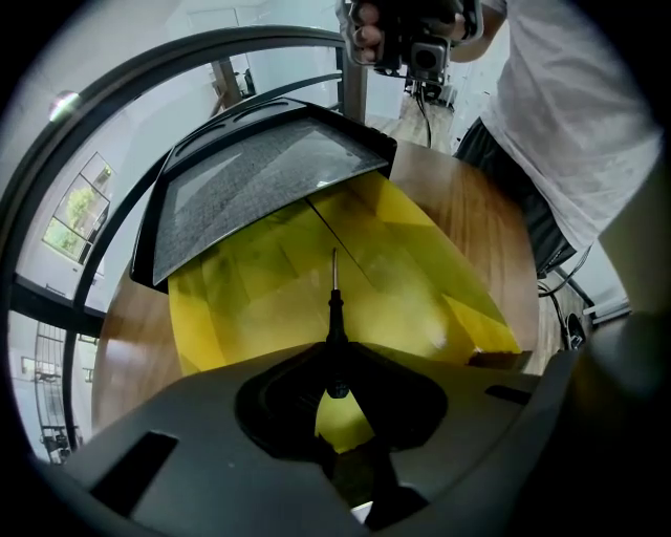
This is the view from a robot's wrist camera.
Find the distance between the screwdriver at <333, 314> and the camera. Approximately 4.2 in.
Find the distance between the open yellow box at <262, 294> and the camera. Approximately 5.8 in.
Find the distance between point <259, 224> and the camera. Approximately 6.8 in.
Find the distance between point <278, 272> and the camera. Approximately 6.1 in.
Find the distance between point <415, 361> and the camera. Approximately 2.6 in.
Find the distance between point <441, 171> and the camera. Approximately 8.4 in.
